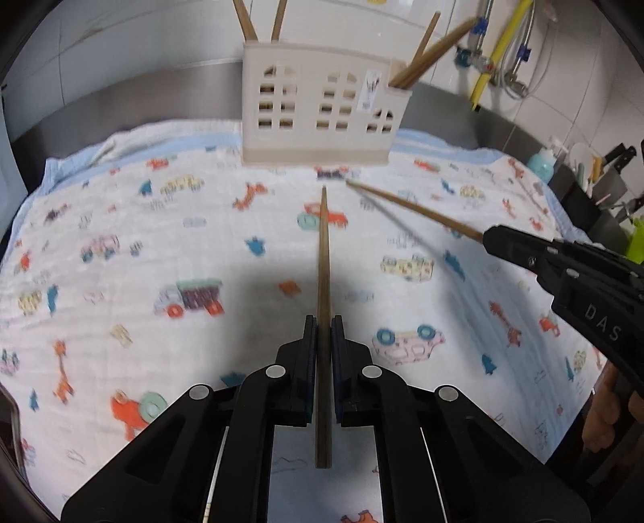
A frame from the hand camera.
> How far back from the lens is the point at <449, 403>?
6.0 cm
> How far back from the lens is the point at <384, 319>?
16.8 cm
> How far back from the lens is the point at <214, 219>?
20.0 cm
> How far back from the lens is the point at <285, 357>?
9.3 cm
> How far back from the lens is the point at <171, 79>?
22.2 cm
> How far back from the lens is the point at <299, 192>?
24.0 cm
